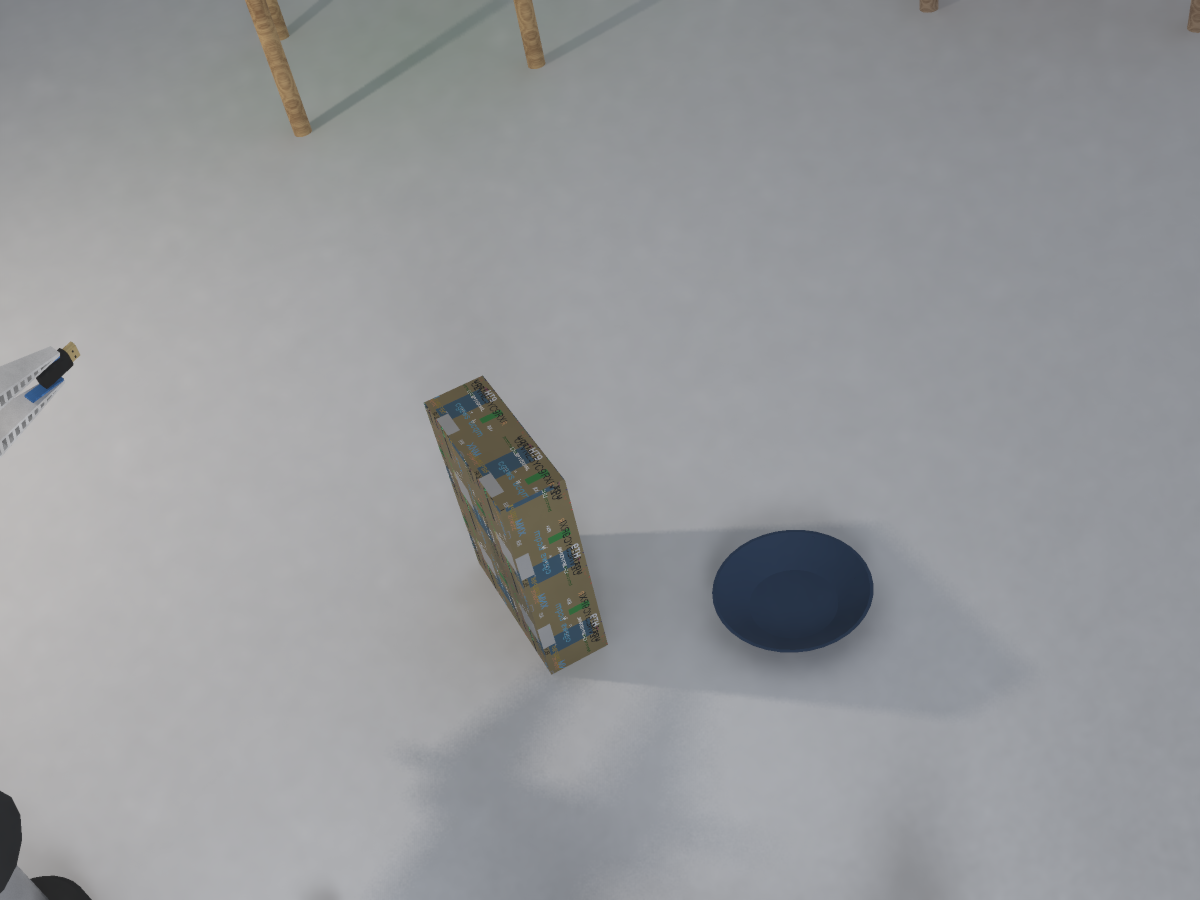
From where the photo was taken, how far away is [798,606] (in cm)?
116.5

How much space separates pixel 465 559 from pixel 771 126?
0.836 metres

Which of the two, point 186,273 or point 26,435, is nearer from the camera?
point 26,435

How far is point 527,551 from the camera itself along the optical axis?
3.469ft

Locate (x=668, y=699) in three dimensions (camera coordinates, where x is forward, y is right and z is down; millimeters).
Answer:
(1120, 59, 216)

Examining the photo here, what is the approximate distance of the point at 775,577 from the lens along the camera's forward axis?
119.4cm

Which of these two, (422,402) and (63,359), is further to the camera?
(422,402)

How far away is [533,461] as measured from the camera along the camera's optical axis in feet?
3.456

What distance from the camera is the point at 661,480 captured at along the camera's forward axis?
131.8 centimetres

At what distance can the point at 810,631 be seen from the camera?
114.3 centimetres

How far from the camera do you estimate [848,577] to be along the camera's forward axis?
1.168m

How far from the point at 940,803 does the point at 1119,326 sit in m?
0.615

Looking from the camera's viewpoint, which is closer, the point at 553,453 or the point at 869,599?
the point at 869,599

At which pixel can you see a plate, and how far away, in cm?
(792, 591), 117.9 cm

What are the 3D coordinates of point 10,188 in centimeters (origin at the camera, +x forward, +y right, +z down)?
(203.8, -92.7, -41.1)

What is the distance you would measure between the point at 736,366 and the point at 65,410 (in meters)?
0.817

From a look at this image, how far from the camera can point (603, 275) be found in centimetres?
159.6

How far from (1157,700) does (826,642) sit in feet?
0.870
